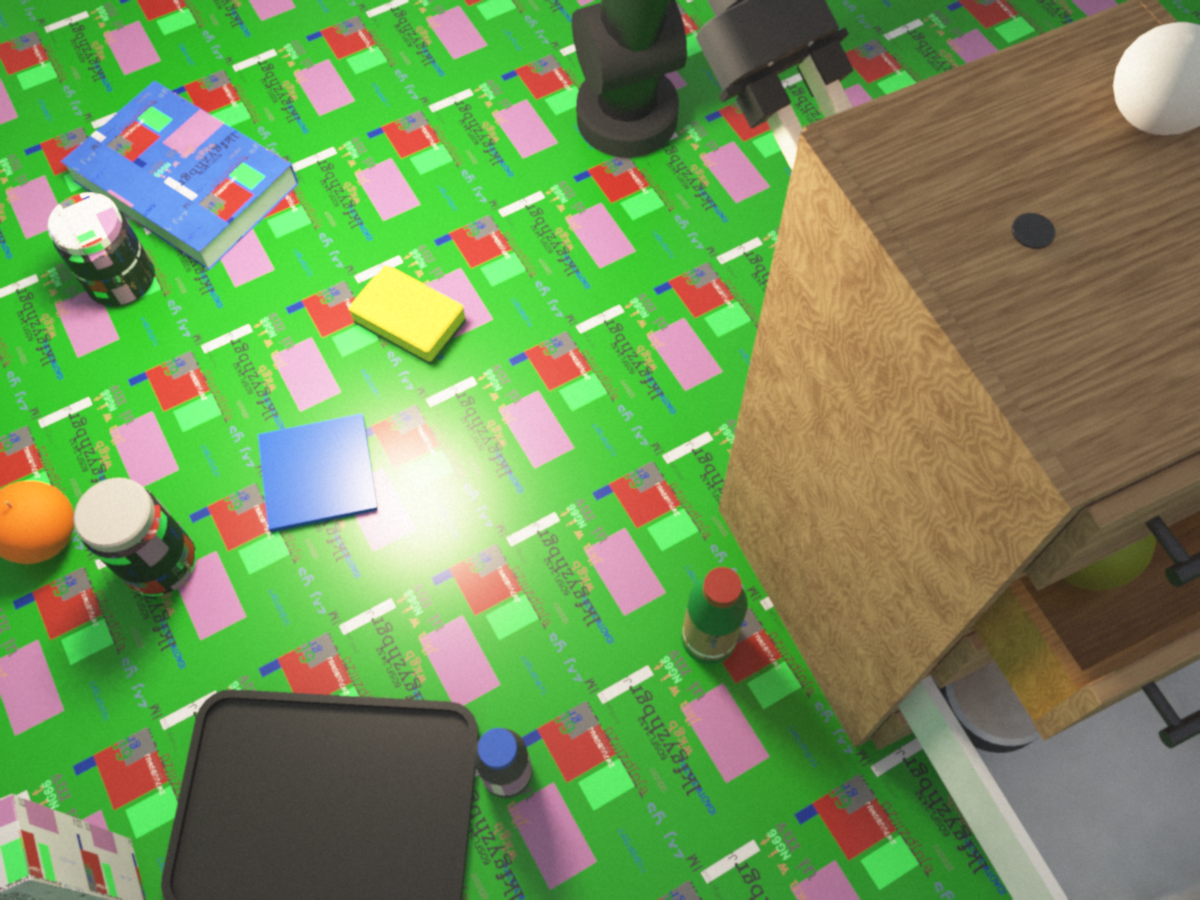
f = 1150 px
Query: Compute the depth of the bottle at (x=503, y=762) in camera coordinates.
A. 31.2 centimetres B. 89.6 centimetres C. 18.4 centimetres D. 52.9 centimetres
Result: B. 89.6 centimetres
Query: Estimate the true distance between the tile at (x=317, y=473) and the spot at pixel (x=443, y=596).
A. 30.2 centimetres B. 17.6 centimetres C. 10.3 centimetres D. 6.0 centimetres
Result: B. 17.6 centimetres
Query: Could you tell me how far apart the jar at (x=101, y=249) and the bottle at (x=503, y=762) really are?
A. 308.9 centimetres B. 64.4 centimetres C. 141.0 centimetres
Result: B. 64.4 centimetres
Query: How far is the spot at pixel (x=443, y=596) beyond the spot at pixel (x=1021, y=781) as seen from the camera?
A. 30.6 centimetres B. 18.8 centimetres
Result: B. 18.8 centimetres
Query: Let me know the depth of the spot at pixel (x=391, y=723).
A. 156.1 centimetres B. 100.8 centimetres
Result: B. 100.8 centimetres
